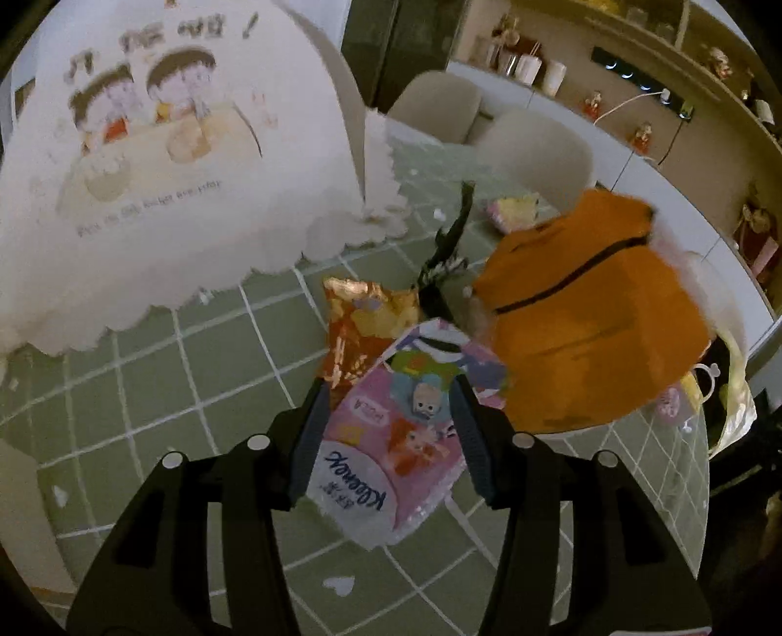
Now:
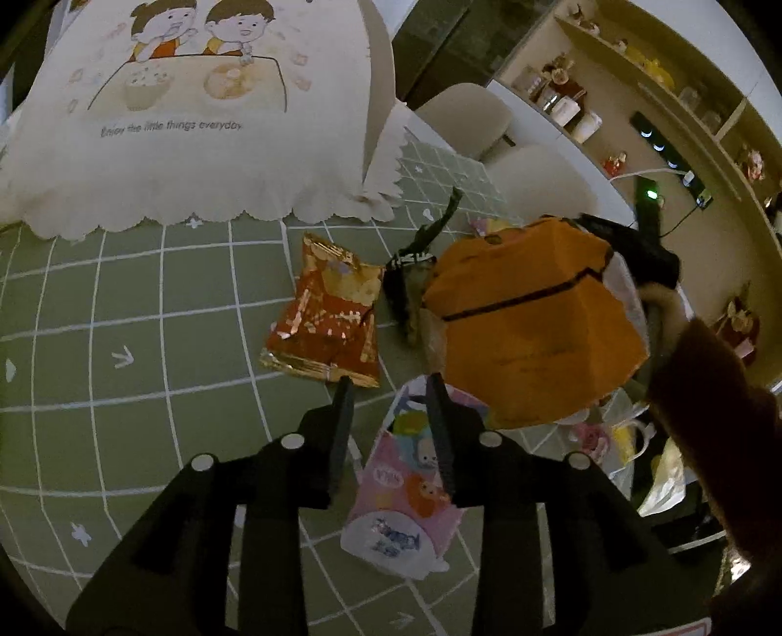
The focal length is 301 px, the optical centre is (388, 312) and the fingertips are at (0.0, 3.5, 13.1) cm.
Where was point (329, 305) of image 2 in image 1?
[369, 348]
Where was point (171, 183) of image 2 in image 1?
[169, 263]
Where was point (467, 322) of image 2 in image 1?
[519, 312]
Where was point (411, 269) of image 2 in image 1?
[444, 280]
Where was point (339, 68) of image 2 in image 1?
[300, 95]
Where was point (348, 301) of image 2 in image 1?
[388, 338]
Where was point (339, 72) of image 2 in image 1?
[302, 100]
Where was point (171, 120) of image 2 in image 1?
[146, 199]
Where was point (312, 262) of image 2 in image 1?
[338, 306]
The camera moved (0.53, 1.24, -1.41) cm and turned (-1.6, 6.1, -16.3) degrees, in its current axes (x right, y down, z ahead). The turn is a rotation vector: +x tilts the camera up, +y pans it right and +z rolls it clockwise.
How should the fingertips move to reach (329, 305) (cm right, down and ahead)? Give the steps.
In image 1: (369, 348)
Lens distortion: small
Without the rotation = (369, 348) rotated by (1.6, -6.1, 16.3) degrees = (329, 329)
Disparity in y = 329 - 305 = 24 px
Pixels from centre = 329 - 312 = 17 px
Depth = (focal length * move down - pixels from centre * move ahead) / disparity = (301 * 1.24 - 17 * (-1.41)) / 24 = (373.24 - (-23.97)) / 24 = 397.21 / 24 = 16.6 cm
Right of the camera = (x - centre x) * depth / focal length = (329 - 388) * 16.6 / 301 = -3.3 cm
Down from the camera = (y - centre y) * depth / focal length = (305 - 312) * 16.6 / 301 = -0.4 cm
From the fingertips = (right, down, depth) - fingertips = (-3.3, -0.4, 16.6) - (0.0, 3.5, 13.1) = (-3.3, -3.9, 3.5) cm
Between the fingers? no
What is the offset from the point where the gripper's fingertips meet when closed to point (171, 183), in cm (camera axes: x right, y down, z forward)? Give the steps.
In image 1: (169, 263)
Lens distortion: too large to triangulate
Estimated depth: about 16.2 cm
Right of the camera: about -15.8 cm
Down from the camera: about -9.4 cm
From the fingertips = (right, down, depth) - fingertips = (-15.8, -9.4, 16.2) - (0.0, 3.5, 13.1) = (-15.8, -12.9, 3.1) cm
Between the fingers? no
